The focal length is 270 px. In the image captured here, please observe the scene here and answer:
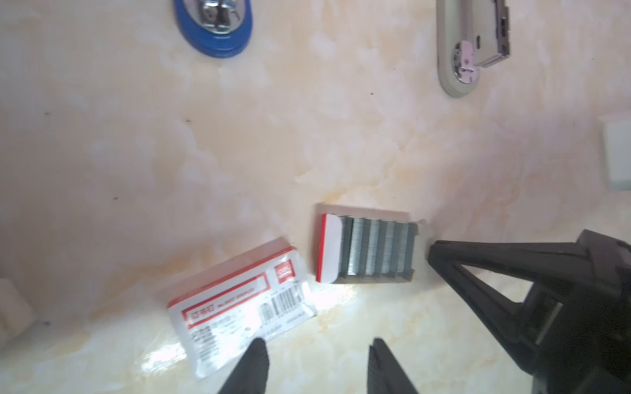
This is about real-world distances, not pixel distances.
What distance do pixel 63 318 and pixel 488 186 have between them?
0.942 ft

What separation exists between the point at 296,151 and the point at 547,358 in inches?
6.74

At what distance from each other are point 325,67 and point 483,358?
25.8cm

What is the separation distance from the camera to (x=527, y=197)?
0.249 meters

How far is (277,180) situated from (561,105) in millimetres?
296

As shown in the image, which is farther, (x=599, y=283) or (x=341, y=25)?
(x=341, y=25)

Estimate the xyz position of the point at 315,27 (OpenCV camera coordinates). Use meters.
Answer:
(0.000, -0.095, 0.161)

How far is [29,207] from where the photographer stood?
0.372 feet

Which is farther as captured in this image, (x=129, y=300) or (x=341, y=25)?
(x=341, y=25)

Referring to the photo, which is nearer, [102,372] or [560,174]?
[102,372]

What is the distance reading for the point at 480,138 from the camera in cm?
22.2

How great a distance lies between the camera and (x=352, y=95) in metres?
0.173

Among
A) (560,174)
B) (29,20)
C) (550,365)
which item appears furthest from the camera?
(560,174)

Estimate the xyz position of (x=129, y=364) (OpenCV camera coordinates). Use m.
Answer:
(-0.090, 0.076, 0.129)

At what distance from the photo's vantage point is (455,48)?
7.76 inches

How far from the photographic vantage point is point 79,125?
0.392 ft

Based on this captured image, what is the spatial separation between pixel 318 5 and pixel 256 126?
79 mm

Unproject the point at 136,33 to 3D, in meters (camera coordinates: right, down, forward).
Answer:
(-0.083, -0.071, 0.127)

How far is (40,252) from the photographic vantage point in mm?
115

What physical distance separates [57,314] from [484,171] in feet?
0.936

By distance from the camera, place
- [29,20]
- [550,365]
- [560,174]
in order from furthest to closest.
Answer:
[560,174]
[550,365]
[29,20]

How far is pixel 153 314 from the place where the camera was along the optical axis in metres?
0.133

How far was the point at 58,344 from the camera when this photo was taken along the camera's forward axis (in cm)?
11.8
